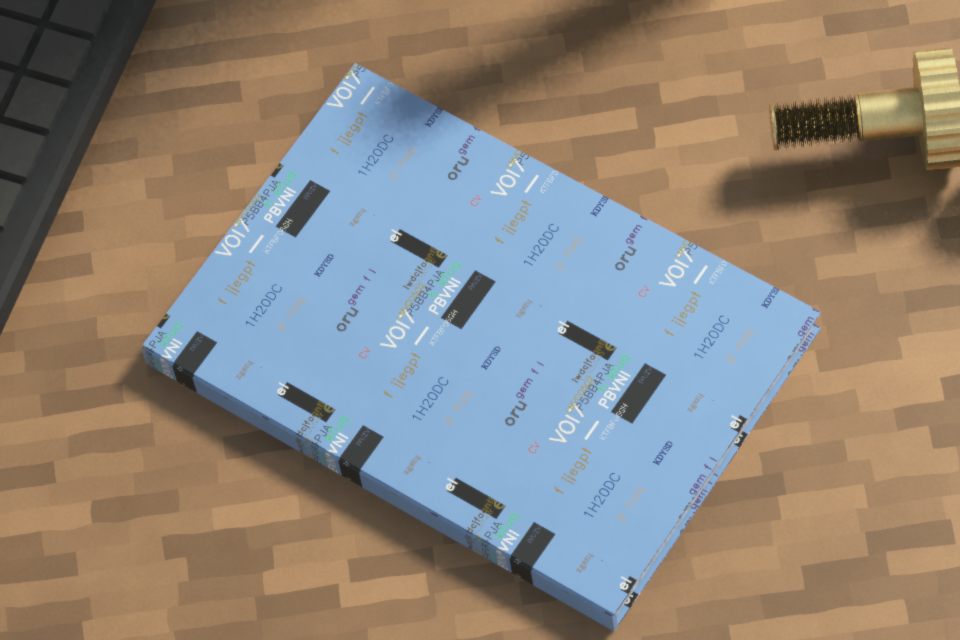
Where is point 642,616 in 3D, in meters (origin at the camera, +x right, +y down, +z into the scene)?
(0.050, 0.091, 1.297)

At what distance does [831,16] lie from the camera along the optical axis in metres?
1.39

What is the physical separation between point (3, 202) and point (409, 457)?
0.16 meters

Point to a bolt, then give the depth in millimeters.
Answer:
(886,113), 1341 millimeters

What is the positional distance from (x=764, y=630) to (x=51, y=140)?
0.940 feet

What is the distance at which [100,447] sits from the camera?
4.389 ft

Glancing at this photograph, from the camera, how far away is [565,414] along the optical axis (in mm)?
1317

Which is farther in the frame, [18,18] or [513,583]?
[18,18]

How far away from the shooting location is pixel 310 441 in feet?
4.33

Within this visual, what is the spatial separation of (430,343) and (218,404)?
71 millimetres

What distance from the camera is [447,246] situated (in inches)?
53.07

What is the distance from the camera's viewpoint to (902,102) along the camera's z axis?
1.34 m

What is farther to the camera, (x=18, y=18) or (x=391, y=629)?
(x=18, y=18)

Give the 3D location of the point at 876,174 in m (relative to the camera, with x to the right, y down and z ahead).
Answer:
(0.128, -0.047, 1.361)

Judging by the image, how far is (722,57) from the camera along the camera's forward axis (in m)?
1.39

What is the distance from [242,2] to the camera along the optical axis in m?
1.41

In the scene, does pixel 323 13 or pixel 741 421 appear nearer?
pixel 741 421

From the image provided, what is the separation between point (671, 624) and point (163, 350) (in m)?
0.18
